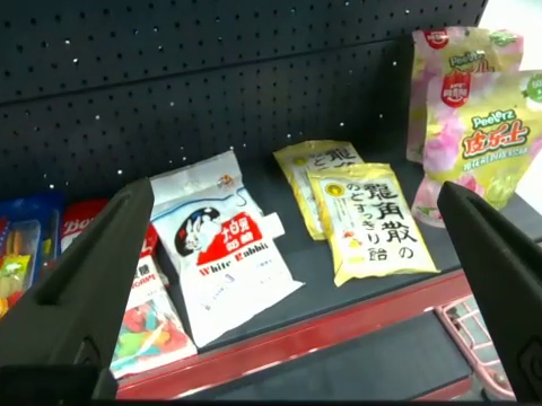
> What's the range from the camera to the spot at pixel (416, 123), in inches? Round it.
23
> How far does the camera sit from the spot at pixel (378, 56), in inches? Round it.
22
> From the camera's viewpoint, is the spot at pixel (120, 16) closer in than the spot at pixel (462, 369)?
yes
> Which is the far one, the spot at pixel (106, 134) or the spot at pixel (183, 308)?
spot at pixel (106, 134)
> Work out how far the spot at pixel (71, 197) is from the camera's viewpoint. (Unit: inches) Round it.
21
